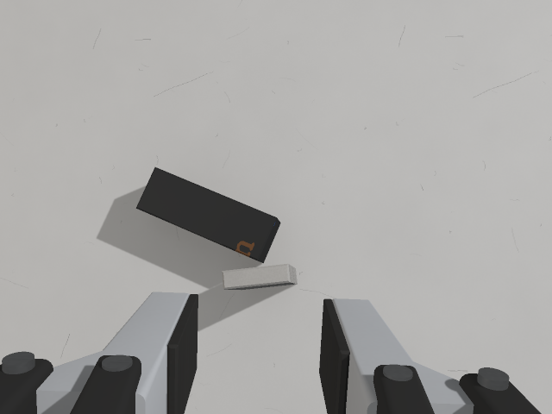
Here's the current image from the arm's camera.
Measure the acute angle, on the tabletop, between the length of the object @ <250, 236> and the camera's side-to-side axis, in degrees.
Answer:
23
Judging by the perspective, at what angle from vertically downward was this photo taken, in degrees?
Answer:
11
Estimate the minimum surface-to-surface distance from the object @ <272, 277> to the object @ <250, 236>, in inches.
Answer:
0.2
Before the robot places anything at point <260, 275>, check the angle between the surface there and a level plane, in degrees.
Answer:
0
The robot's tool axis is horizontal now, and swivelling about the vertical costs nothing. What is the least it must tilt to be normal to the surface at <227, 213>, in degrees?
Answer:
90
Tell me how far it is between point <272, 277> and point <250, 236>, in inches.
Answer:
1.5
